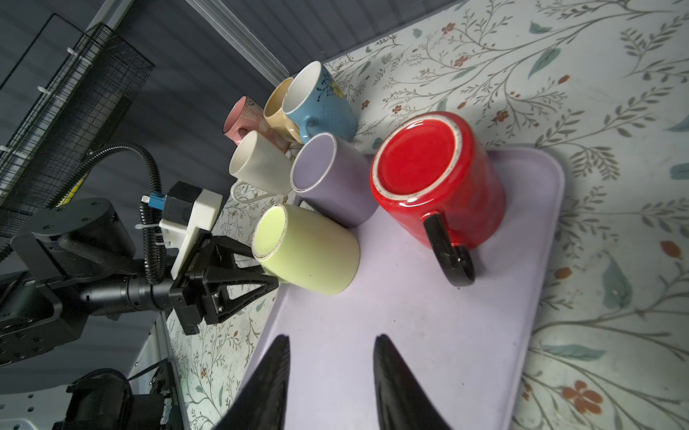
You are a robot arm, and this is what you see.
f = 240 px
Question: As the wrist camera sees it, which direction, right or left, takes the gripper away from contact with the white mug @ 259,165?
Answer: right

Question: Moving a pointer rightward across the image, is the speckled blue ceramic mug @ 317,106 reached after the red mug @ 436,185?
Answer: no

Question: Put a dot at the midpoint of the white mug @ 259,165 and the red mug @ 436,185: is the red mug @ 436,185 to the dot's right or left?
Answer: right

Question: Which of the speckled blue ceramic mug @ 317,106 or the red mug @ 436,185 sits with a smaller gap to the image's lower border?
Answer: the red mug

